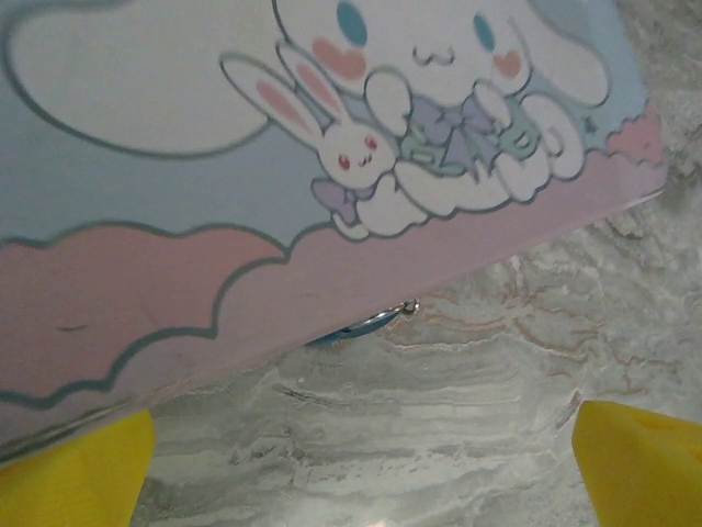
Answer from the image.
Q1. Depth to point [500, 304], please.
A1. 18.4 cm.

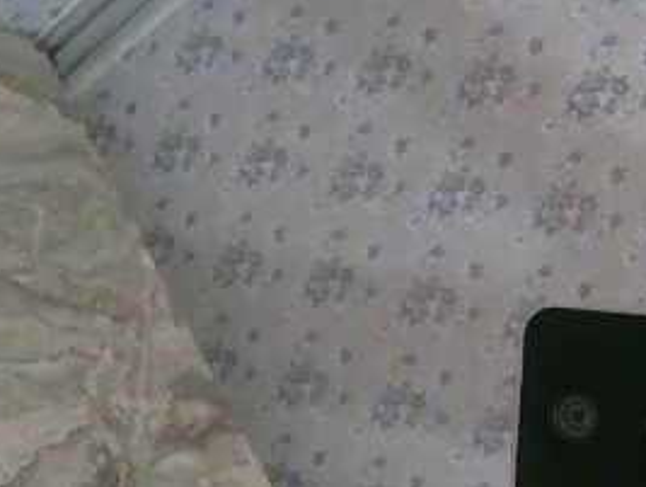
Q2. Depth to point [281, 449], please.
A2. 79.6 cm.

